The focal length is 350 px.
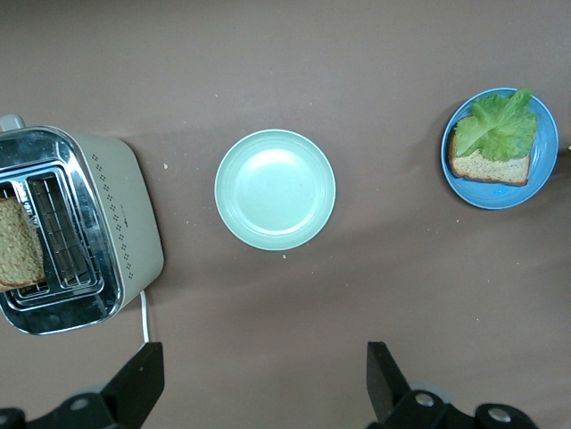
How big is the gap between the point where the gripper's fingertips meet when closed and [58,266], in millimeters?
373

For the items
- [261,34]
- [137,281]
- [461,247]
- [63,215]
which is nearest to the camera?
[63,215]

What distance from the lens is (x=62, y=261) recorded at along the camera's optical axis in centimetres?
42.1

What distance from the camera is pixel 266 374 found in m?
0.64

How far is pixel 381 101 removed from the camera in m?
0.57

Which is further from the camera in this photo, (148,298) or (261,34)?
(148,298)

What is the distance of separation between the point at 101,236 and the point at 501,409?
43.1 centimetres

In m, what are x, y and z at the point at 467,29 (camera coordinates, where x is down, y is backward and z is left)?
(-0.308, -0.561, -0.292)

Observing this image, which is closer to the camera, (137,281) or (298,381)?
(137,281)

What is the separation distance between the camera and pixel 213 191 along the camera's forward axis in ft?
1.93

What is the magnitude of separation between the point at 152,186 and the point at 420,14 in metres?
0.53

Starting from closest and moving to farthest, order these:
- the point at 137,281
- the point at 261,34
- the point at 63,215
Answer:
the point at 63,215 → the point at 137,281 → the point at 261,34

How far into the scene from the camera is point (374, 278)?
24.26 inches

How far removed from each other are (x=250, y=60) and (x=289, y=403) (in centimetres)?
61.4

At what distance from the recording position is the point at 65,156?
0.40 meters

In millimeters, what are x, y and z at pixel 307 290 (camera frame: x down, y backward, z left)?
(129, -617, -34)

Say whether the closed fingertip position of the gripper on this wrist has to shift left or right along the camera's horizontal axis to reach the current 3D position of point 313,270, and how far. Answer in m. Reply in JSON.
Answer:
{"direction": "right", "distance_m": 0.055}

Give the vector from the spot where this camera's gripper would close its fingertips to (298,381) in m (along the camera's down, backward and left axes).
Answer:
(0.241, -0.477, -0.029)

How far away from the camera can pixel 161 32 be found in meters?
0.55

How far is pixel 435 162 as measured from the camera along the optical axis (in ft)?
1.94

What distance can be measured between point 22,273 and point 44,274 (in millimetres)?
21

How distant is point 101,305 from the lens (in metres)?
0.43

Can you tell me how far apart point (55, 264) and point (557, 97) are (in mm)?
799

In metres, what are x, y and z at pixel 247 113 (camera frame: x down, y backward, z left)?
(-0.174, -0.571, 0.068)

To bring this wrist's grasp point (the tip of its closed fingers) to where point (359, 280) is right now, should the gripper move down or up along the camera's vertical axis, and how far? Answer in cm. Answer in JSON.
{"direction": "down", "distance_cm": 4.8}

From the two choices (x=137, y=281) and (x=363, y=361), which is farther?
(x=363, y=361)

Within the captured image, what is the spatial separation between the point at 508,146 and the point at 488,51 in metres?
0.16
